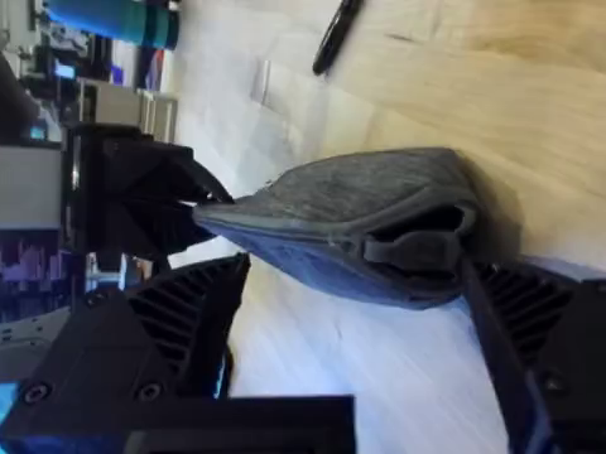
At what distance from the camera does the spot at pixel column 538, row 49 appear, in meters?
That's 0.198 meters.

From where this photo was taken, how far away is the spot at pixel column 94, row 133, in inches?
The depth is 14.1 inches.

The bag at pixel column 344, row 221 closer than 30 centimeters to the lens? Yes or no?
yes

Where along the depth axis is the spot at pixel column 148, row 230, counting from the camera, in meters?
The spot at pixel column 148, row 230 sits about 0.362 meters away.

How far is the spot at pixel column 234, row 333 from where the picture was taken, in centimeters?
About 55.4 centimeters from the camera.

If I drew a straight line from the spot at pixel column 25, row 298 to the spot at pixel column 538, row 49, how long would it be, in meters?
Just about 2.261 meters.

